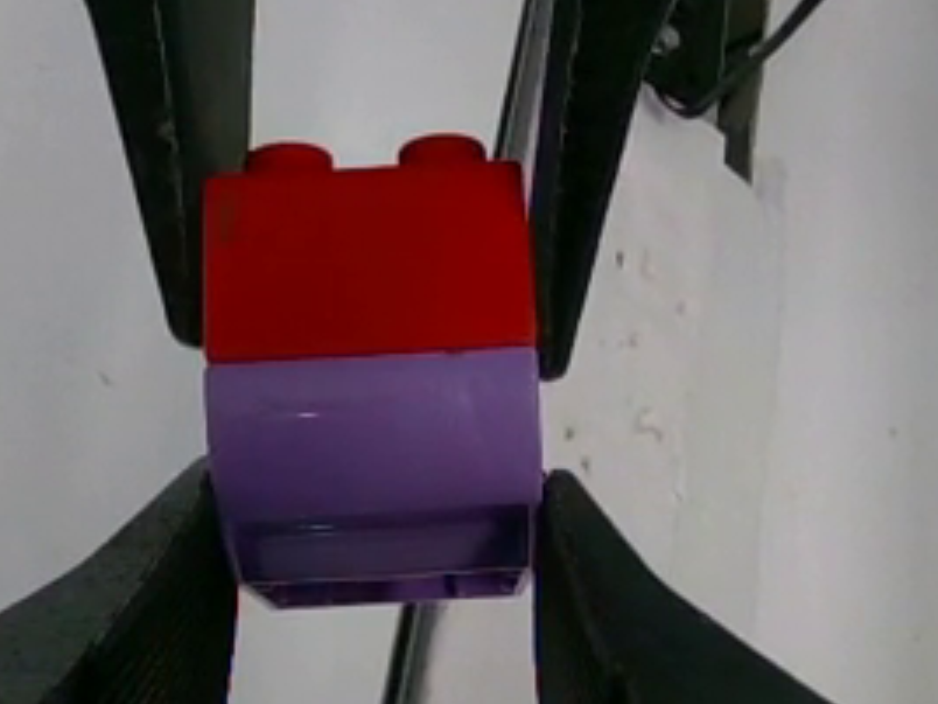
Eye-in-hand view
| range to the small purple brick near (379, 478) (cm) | 12.9 |
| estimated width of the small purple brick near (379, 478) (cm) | 3.1 |
